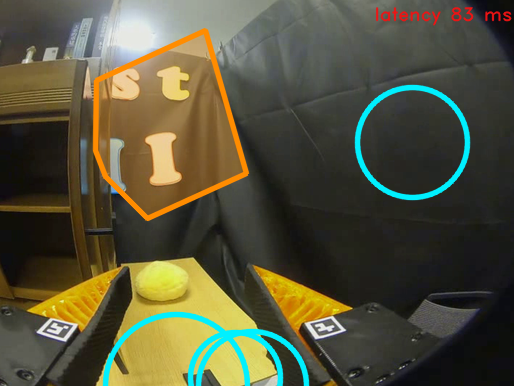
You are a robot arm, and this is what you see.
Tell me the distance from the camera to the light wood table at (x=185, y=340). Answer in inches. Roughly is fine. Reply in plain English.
18 inches or so.
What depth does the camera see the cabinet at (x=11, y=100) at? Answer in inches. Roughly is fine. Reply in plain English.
Roughly 10 inches.
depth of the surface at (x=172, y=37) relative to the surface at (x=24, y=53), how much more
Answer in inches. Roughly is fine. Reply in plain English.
It's 33 inches farther away.
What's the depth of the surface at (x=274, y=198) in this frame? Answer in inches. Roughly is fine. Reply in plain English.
Around 37 inches.
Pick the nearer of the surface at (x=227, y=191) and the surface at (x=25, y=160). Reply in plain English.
The surface at (x=25, y=160).
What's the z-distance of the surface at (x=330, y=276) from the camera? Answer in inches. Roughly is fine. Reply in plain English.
It's about 26 inches away.
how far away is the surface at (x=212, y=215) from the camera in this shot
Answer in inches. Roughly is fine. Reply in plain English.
Its depth is about 50 inches.
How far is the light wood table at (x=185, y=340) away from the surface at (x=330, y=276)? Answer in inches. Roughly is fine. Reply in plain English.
It's about 18 inches.
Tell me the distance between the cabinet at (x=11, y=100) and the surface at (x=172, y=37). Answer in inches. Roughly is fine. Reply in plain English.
Looks like 54 inches.
